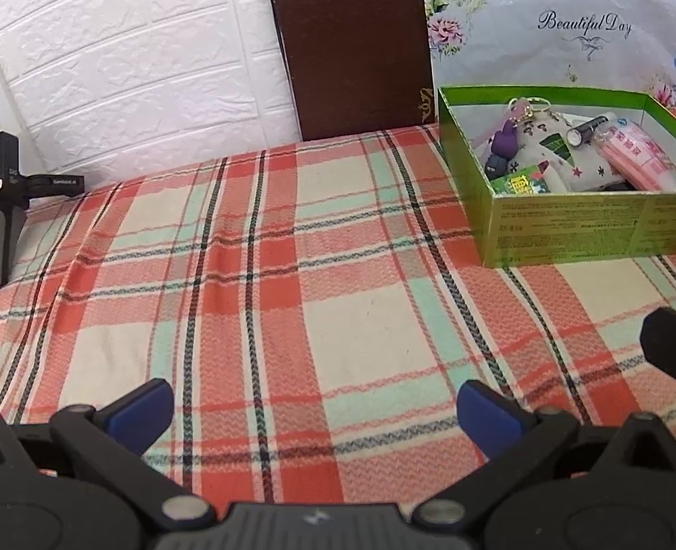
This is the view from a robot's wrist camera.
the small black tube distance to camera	33 centimeters
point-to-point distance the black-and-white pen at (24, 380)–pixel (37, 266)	no black-and-white pen in this image
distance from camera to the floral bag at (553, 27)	44 centimeters
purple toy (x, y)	(504, 145)
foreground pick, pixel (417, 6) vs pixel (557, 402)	pixel (557, 402)
